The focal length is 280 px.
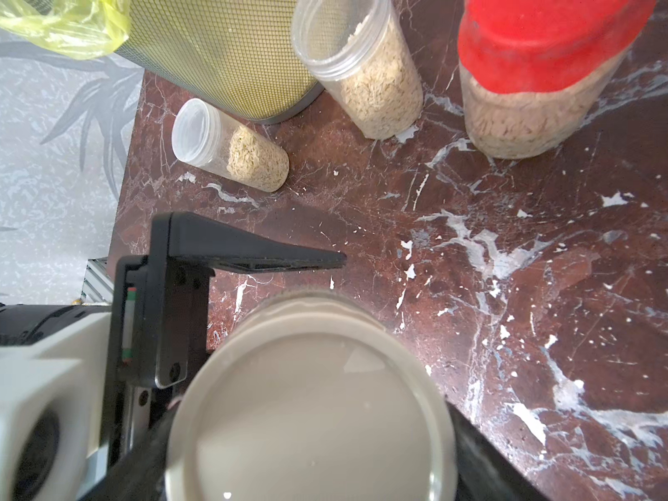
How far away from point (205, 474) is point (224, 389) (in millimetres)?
23

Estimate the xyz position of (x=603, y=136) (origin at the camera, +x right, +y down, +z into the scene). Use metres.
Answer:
(0.187, -0.074, 0.215)

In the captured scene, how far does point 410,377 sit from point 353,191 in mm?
239

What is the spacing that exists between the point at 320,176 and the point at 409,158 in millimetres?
98

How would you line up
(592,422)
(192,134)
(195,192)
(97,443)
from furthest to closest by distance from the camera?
1. (195,192)
2. (192,134)
3. (592,422)
4. (97,443)

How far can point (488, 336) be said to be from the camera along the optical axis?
9.36 inches

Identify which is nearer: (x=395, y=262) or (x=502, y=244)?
(x=502, y=244)

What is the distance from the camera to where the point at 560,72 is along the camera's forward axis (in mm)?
133

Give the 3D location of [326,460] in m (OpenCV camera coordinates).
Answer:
(-0.002, 0.056, 0.079)

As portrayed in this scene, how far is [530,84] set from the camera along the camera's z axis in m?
0.139

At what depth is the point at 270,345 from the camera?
0.255 ft

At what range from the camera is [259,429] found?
3.07 inches

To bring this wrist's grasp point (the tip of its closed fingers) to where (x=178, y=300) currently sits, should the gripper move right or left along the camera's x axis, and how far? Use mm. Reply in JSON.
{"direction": "left", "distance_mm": 63}

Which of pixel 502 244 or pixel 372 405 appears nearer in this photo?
pixel 372 405

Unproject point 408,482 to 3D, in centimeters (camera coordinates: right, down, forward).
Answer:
(2.1, 6.0, 8.0)

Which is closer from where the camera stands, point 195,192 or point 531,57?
point 531,57

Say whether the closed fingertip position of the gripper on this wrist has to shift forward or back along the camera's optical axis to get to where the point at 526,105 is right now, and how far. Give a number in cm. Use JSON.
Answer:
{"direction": "forward", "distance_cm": 5.9}

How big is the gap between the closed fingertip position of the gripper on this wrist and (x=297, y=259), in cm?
5.7

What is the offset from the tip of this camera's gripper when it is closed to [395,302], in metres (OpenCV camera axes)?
(0.065, -0.004, 0.179)

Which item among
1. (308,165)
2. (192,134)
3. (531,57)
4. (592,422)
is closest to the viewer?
(531,57)

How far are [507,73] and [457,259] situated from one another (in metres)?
0.143

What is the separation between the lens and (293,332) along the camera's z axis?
7.7cm

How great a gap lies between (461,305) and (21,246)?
29.93 inches

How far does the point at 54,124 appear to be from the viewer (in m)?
0.489

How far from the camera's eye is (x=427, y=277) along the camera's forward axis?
0.262 metres

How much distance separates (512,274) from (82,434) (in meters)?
0.265

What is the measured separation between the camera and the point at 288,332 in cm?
7.6
